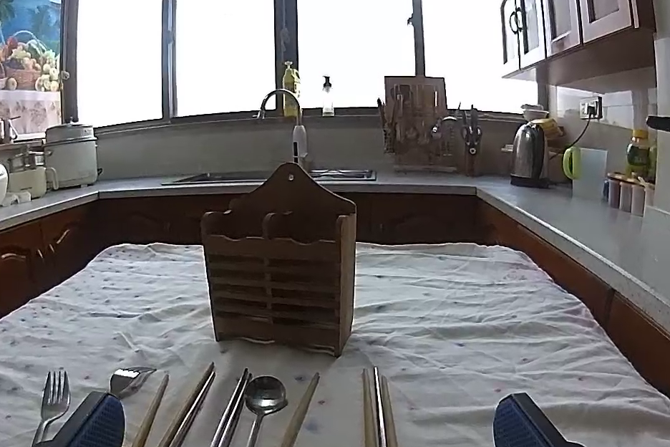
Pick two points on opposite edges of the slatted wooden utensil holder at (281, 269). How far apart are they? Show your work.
Physical size ≈ 19.0 cm
Edge pixels: (274, 341), (281, 165)
Size in pixels = √((281 − 274)² + (341 − 165)²) = 176 px
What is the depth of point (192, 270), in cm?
71.6
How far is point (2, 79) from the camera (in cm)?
168.2
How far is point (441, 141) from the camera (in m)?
1.732
